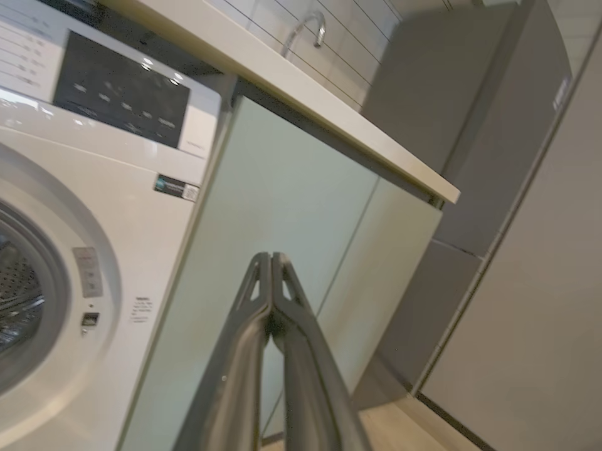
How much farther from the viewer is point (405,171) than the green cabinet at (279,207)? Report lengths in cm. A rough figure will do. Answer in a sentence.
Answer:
That's about 27 cm.
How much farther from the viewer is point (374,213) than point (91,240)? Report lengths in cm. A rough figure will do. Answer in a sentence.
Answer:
That's about 41 cm.
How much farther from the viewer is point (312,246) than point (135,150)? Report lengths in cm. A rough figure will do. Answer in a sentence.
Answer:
That's about 29 cm.
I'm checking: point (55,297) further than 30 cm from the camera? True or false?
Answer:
true
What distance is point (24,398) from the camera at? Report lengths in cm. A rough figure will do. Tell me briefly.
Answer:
39 cm, roughly.
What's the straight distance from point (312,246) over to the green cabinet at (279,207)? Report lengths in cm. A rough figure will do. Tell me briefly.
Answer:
Close to 14 cm.
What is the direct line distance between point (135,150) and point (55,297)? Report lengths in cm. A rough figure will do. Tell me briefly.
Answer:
approx 23 cm
